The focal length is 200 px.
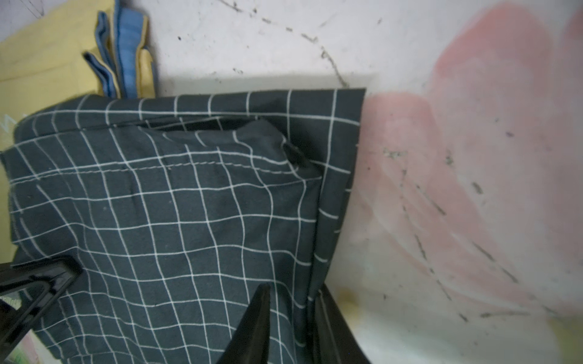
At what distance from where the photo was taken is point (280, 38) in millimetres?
91

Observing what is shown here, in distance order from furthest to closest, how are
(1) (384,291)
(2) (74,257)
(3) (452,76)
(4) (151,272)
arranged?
1. (2) (74,257)
2. (4) (151,272)
3. (1) (384,291)
4. (3) (452,76)

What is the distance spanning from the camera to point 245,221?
0.104 meters

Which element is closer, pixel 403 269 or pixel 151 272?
pixel 403 269

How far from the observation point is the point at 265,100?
0.084 meters

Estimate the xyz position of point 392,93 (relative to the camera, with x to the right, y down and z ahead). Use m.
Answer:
(0.040, -0.031, 0.079)

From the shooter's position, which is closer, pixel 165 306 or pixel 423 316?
pixel 423 316

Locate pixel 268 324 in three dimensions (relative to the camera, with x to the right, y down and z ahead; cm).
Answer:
(-0.8, 5.4, 8.2)

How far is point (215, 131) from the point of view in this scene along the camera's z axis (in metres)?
0.092

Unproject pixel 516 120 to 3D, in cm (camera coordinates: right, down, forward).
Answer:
(7.5, -1.8, 6.7)

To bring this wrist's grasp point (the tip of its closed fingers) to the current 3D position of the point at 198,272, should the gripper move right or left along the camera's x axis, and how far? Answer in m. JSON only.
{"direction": "left", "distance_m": 0.053}

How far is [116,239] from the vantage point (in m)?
0.131

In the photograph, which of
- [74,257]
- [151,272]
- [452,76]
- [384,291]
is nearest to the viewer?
[452,76]

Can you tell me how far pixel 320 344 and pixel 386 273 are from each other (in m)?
0.039

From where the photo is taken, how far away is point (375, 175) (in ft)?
0.282

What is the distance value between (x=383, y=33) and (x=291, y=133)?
49mm

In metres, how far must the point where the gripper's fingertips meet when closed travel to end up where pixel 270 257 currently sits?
0.018

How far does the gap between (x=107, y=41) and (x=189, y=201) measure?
0.303ft

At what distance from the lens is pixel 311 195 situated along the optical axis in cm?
8.8

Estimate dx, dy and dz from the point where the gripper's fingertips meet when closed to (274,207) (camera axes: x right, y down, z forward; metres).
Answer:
(-0.008, -0.038, 0.001)

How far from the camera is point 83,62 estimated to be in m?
0.114

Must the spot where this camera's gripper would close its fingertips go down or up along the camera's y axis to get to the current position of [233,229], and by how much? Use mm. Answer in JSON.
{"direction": "up", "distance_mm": 26}

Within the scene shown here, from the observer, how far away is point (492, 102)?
69 millimetres

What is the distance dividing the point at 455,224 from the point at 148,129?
0.142 m

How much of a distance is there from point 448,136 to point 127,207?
165 mm

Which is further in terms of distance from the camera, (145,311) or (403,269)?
(145,311)

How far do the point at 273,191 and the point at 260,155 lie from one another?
17 millimetres
